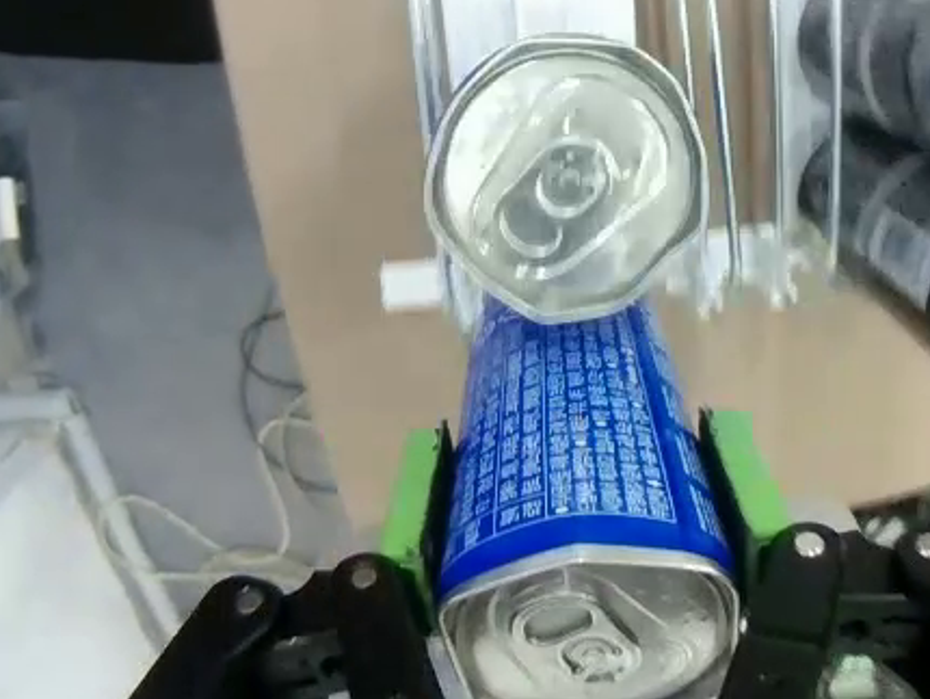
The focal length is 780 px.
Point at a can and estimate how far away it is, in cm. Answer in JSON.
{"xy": [585, 576], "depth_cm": 10.7}
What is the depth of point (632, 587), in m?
0.106
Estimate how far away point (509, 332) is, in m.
0.171
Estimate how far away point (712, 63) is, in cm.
27.1
